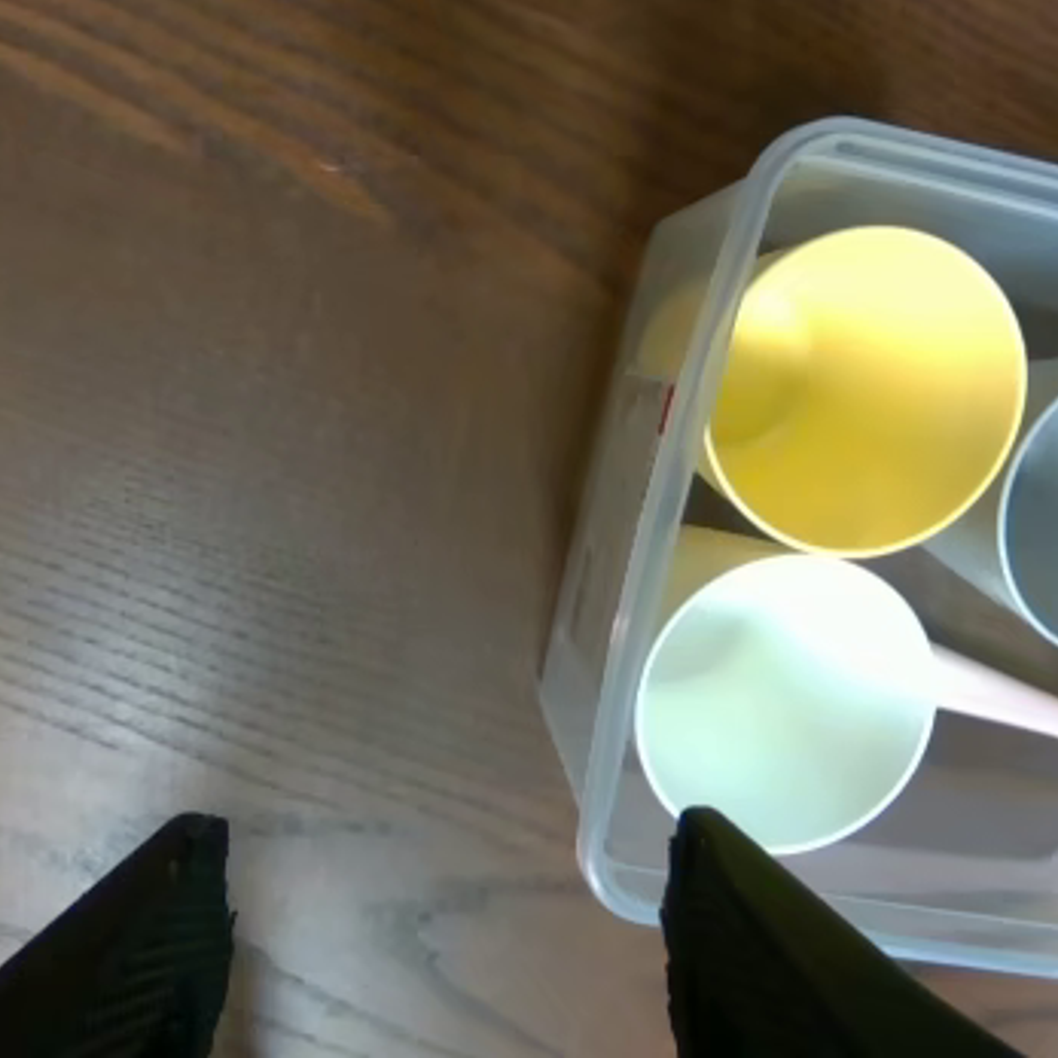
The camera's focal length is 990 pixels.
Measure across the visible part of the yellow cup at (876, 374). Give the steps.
Physical size ~ 7.5 cm
Opposite edges: (828, 553), (915, 232)
Size in the image = sqrt((915 - 828)**2 + (553 - 232)**2) = 333 px
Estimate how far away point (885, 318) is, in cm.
25.6
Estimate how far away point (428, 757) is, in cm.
32.4
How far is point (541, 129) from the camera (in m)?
0.29
